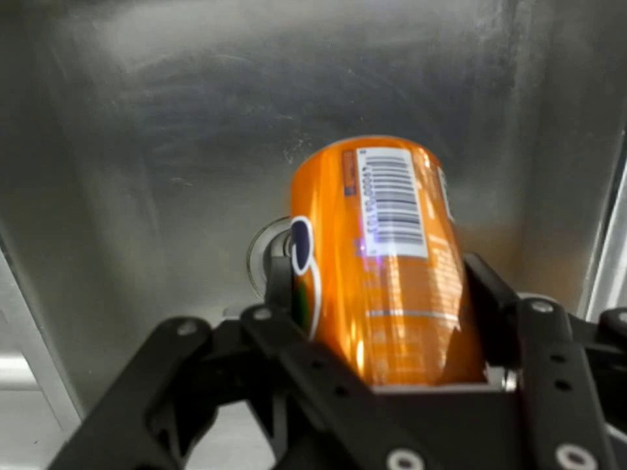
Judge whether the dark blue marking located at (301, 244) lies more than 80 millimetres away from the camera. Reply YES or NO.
YES.
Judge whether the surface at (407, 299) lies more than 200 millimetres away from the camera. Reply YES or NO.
NO.
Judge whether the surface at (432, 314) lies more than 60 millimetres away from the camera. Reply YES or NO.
YES.
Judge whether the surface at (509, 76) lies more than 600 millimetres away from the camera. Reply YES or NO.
NO.
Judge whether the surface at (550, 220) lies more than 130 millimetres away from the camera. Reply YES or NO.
YES.
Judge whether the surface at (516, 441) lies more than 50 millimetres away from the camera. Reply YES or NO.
YES.
